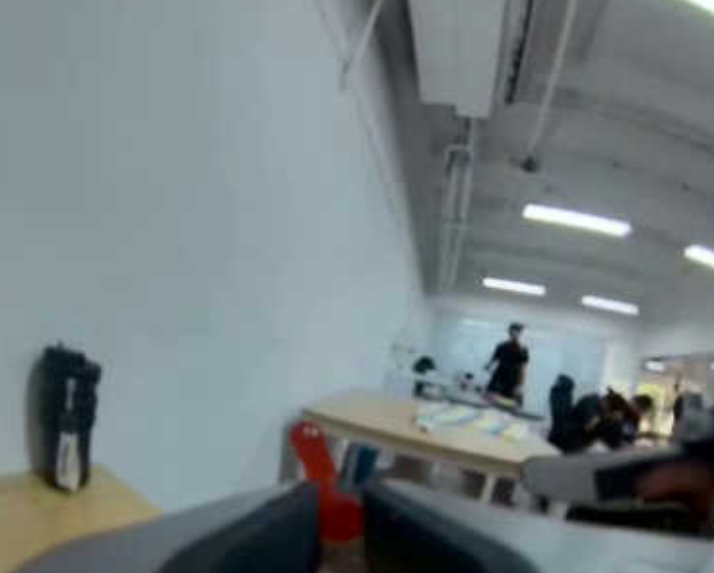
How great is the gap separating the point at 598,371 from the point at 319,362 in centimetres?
564.2

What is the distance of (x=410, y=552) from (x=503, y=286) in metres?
5.865

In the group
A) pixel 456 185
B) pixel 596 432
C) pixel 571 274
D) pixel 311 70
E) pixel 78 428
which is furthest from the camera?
pixel 571 274

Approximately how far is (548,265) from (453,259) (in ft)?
6.676

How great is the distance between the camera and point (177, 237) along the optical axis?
510 mm

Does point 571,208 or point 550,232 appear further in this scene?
point 550,232

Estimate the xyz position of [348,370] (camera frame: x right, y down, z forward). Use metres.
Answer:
(-0.049, 0.489, 1.661)

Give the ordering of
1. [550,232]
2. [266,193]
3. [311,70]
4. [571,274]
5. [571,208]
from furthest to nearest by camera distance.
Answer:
[571,274] > [550,232] > [571,208] > [311,70] > [266,193]

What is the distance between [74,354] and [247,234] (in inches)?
19.35

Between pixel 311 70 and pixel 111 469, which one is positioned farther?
pixel 311 70

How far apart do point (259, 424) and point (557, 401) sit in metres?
2.666

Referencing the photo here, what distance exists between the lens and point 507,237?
4.795 meters

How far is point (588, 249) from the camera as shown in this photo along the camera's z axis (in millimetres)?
4231

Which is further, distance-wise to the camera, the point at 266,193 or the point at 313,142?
the point at 313,142

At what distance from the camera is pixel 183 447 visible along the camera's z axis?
52.1 cm

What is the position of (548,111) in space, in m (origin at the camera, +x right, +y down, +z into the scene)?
(1.818, -1.734, 2.449)

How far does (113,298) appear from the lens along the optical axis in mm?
386

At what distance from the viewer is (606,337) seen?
4.484m

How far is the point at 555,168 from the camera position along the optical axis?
10.229 feet

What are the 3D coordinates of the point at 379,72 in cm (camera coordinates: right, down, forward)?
(14.8, -130.5, 164.6)

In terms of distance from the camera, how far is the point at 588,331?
4641mm

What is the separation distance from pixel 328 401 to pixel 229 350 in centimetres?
64.4

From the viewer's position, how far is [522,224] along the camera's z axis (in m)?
4.320
